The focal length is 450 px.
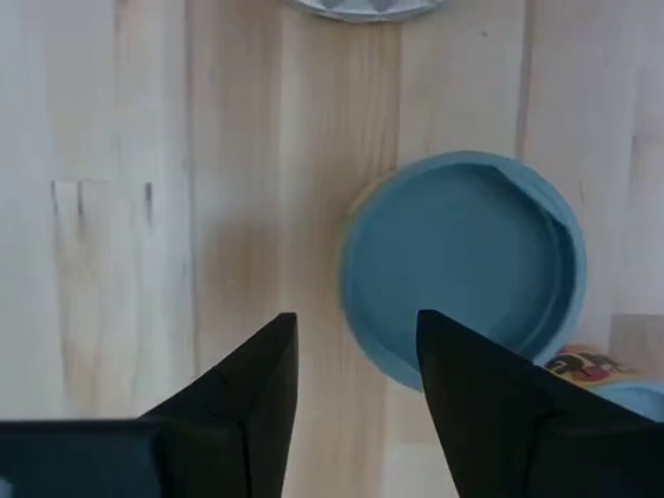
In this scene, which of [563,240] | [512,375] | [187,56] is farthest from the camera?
[187,56]

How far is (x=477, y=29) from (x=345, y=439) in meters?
0.165

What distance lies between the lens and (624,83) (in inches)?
6.56

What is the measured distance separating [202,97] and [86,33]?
0.157 feet

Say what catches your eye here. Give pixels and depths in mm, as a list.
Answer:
- green can [464,263]: 123 mm

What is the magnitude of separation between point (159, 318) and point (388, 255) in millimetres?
103

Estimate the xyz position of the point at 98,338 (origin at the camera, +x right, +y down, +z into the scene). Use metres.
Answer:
(-0.094, 0.036, 0.175)

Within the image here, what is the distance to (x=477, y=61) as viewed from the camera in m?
0.165

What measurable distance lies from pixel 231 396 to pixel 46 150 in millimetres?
150

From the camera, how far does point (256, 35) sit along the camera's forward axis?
0.530 ft

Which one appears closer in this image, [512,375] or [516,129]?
[512,375]

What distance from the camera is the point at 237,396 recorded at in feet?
0.209

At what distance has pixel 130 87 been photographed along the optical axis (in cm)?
16.3

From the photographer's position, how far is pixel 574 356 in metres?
0.177

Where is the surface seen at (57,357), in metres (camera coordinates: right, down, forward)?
(-0.111, 0.044, 0.176)

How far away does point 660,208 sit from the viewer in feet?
0.568

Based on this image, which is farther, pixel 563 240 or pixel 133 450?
pixel 563 240

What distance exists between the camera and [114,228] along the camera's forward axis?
17.0 centimetres
